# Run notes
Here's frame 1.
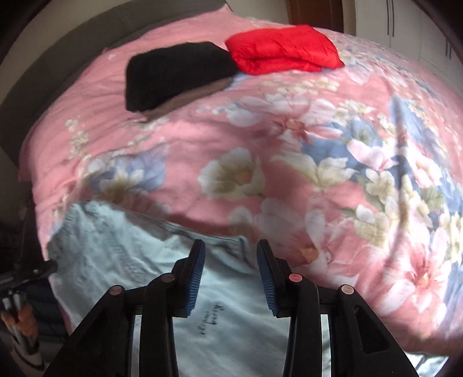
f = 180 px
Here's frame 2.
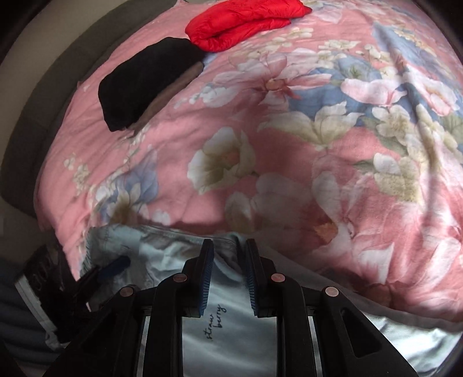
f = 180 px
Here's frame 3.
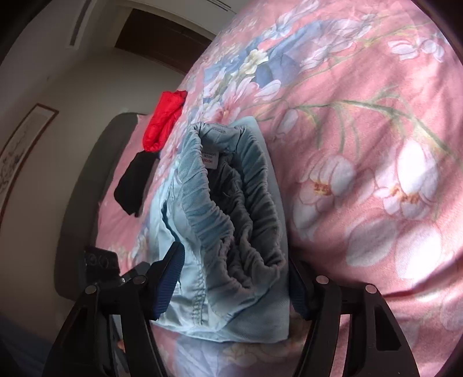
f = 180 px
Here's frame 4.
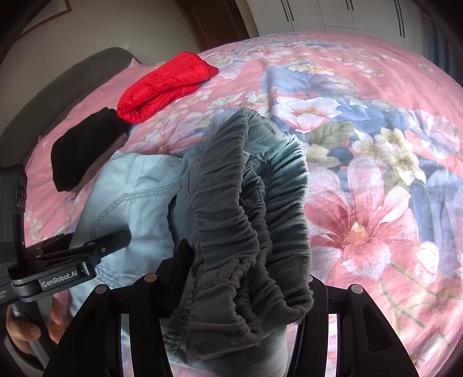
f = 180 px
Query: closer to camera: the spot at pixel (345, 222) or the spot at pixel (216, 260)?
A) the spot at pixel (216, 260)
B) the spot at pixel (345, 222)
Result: A
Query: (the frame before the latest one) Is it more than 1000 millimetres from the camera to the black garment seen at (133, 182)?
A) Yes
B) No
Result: B
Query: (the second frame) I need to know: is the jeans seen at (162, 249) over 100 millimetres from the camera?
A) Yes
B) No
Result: A
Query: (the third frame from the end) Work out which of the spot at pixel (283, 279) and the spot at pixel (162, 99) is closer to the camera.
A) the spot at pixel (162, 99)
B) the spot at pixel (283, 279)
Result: B
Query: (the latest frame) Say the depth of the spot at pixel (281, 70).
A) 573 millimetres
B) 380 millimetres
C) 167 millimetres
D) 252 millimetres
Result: D
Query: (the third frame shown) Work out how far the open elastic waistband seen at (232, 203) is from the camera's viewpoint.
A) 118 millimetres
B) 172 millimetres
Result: A
